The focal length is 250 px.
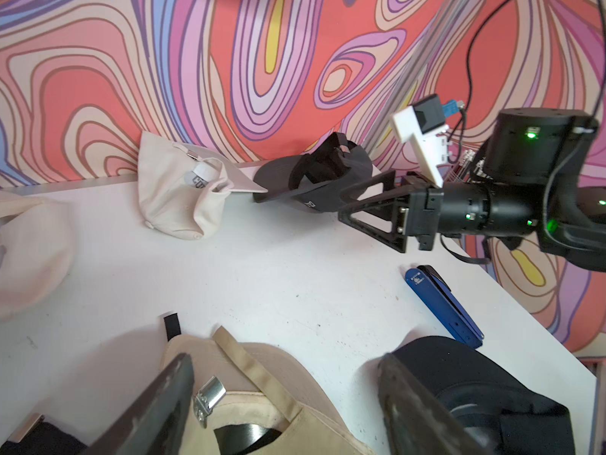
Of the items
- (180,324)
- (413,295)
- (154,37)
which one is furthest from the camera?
(413,295)

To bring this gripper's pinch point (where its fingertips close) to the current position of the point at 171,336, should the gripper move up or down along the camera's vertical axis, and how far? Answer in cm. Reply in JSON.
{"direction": "down", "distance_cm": 7.3}

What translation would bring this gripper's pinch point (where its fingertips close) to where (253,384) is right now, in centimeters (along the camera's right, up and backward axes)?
(-4.5, -10.7, -17.4)

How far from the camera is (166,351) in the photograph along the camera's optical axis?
270 millimetres

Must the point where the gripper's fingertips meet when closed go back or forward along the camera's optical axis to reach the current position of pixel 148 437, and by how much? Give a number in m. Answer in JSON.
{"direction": "back", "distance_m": 0.025}

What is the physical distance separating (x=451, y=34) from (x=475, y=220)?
0.621 m

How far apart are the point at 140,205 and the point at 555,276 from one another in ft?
2.872

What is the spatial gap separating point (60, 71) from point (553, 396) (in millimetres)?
899

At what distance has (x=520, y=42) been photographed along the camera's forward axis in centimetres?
59.1

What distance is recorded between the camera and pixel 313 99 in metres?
0.609

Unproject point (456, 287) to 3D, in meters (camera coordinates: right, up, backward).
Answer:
(0.325, -0.120, -0.577)

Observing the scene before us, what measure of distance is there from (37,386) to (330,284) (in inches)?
14.81

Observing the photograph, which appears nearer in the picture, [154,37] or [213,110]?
[154,37]

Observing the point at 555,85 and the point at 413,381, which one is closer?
the point at 413,381

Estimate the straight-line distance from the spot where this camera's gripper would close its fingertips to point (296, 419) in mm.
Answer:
199

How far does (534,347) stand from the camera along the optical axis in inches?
21.72

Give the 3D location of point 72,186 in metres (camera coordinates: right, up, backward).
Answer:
(-0.373, 0.061, -0.379)

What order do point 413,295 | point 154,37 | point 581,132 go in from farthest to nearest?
1. point 413,295
2. point 154,37
3. point 581,132

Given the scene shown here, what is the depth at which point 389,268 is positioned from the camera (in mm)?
534

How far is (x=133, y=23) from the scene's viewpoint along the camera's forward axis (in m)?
0.317

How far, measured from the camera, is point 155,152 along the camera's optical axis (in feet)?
1.339

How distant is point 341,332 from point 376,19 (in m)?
0.607

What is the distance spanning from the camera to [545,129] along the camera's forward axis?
0.252 meters

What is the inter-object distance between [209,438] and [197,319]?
0.437 feet

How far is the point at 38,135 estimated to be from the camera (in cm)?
32.6

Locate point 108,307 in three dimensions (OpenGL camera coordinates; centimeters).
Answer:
(-23.4, -9.0, -28.7)

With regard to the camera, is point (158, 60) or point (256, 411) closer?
point (256, 411)
